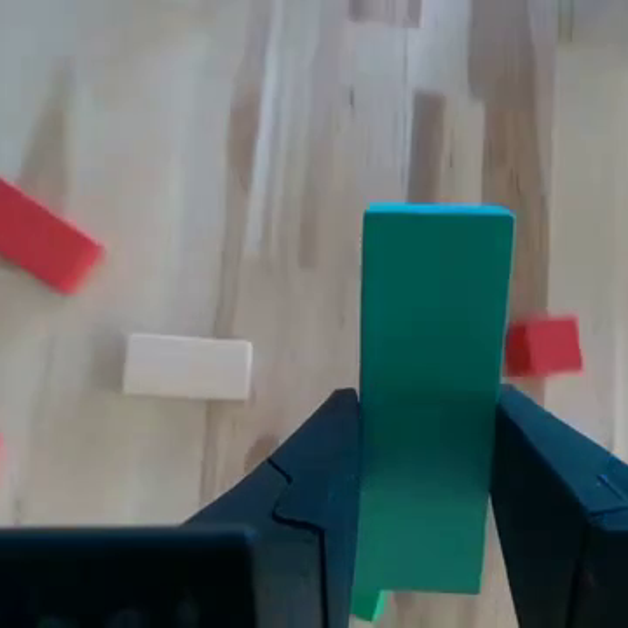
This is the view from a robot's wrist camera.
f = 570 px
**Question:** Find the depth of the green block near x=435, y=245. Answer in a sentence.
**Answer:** Judging by eye, the green block near x=435, y=245 is 3.6 in from the camera.

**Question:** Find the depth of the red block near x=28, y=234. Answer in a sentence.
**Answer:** Judging by eye, the red block near x=28, y=234 is 10.9 in from the camera.

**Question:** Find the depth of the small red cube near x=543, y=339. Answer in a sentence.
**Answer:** Judging by eye, the small red cube near x=543, y=339 is 11.6 in from the camera.

